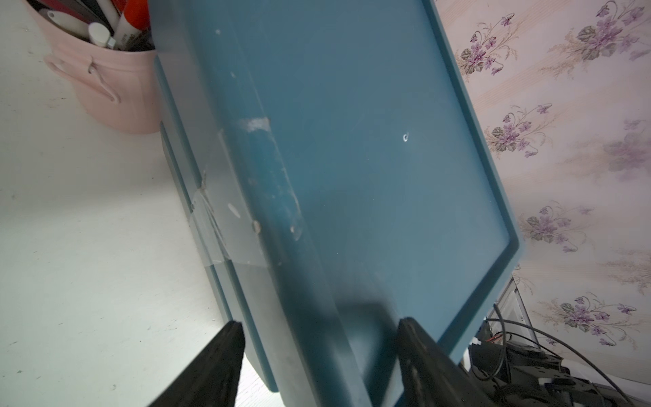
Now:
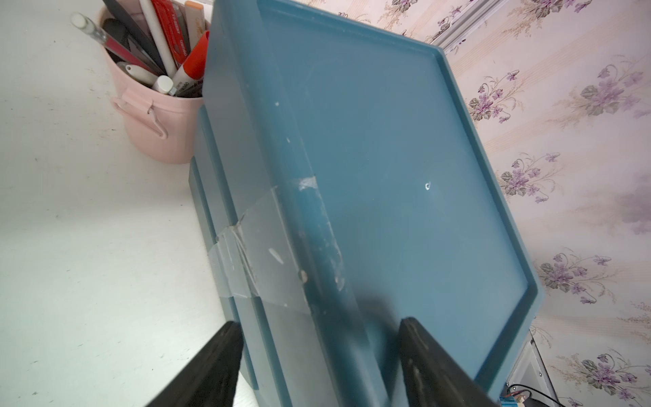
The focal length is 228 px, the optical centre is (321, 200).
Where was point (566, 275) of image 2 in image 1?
[551, 226]
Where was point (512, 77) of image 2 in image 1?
[506, 22]
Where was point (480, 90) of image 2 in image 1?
[473, 38]
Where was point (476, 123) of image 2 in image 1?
[467, 75]
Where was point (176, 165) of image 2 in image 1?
[142, 135]
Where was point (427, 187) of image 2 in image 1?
[405, 138]
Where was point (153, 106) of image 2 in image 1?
[94, 63]
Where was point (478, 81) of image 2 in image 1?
[470, 28]
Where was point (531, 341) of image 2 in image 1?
[515, 290]
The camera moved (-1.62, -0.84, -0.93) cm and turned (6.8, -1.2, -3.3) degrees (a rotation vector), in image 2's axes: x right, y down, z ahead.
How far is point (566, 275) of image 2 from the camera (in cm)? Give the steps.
Match in image 1: (551, 226)
Lens distortion: small
Corrected for the turn = (551, 226) rotated by (-6.8, 1.2, 3.3) degrees = (564, 269)
Disparity in y = 269 − 275 = -6 px, too small to triangulate
Depth ≈ 56.1 cm
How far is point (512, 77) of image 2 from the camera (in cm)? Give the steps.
Match in image 1: (506, 22)
Lens distortion: small, but non-square pixels can throw off triangulation
Depth ≈ 58.4 cm
